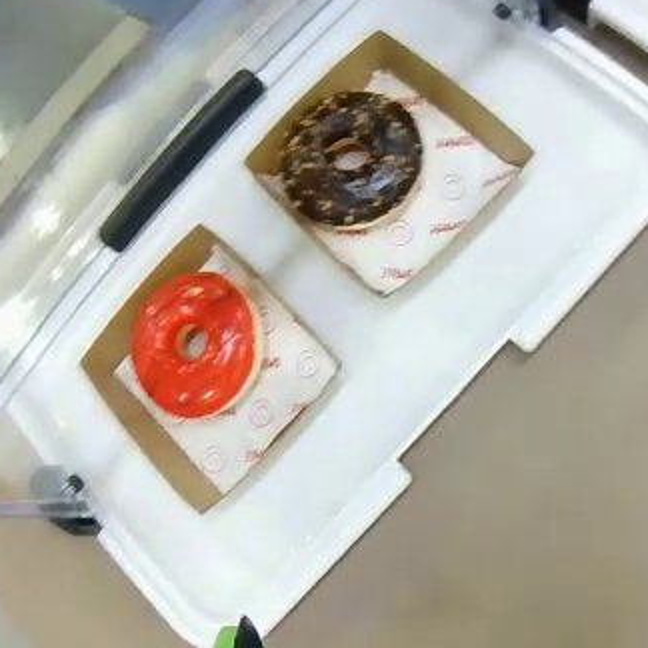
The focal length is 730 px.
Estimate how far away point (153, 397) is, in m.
0.447
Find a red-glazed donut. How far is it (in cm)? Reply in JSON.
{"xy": [203, 303], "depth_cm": 44.2}
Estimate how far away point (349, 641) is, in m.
0.444
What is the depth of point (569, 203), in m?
0.433
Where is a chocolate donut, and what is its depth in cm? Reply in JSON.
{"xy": [353, 151], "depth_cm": 43.9}
